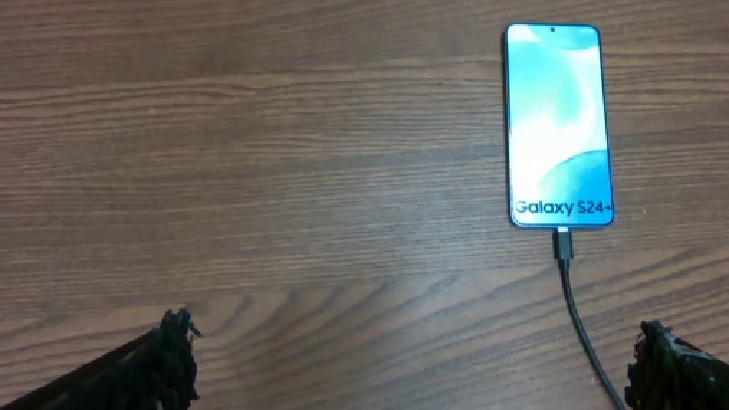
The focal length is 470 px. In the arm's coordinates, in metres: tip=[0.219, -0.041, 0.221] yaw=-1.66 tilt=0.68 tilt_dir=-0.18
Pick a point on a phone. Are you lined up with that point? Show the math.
Phone: at (560, 177)
Where the gripper would land if it went straight down: (392, 307)
Gap right in the image ≈ 0.119 m
Gap up in the image ≈ 0.093 m
Image right, in the arm's axes = (cos(yaw), sin(yaw)) = (cos(-1.66), sin(-1.66)) = (-0.089, -0.996)
Image up, in the arm's axes = (-sin(yaw), cos(yaw)) = (0.996, -0.089)
Move = gap right * image right + gap up * image up = 0.119 * (-0.089, -0.996) + 0.093 * (0.996, -0.089) = (0.082, -0.127) m
Goal = tip + move = (0.219, -0.041) + (0.082, -0.127) = (0.301, -0.168) m
Distance to move = sqrt(0.082^2 + (-0.127)^2) = 0.151 m
Lined up (within 0.02 m)? 0.151 >= 0.02, so no
